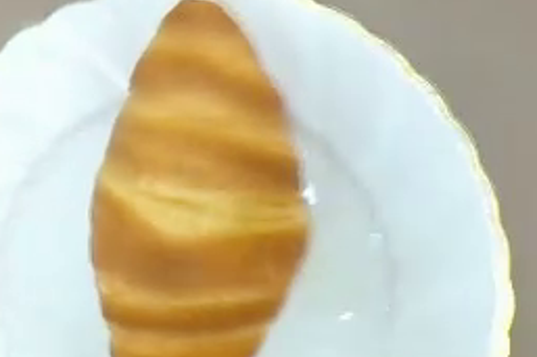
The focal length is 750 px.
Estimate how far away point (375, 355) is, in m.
0.259
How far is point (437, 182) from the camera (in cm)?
24.8
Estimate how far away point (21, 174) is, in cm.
26.4
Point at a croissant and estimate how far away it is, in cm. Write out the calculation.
Position in the image: (201, 220)
Edge pixels: (91, 233), (299, 196)
Size in pixels = √((299 − 91)² + (233 − 196)²) = 211 px
True size ≈ 6.5 cm
Depth = focal length × true size ÷ size in pixels = 750 × 6.5 ÷ 211 = 23.1 cm
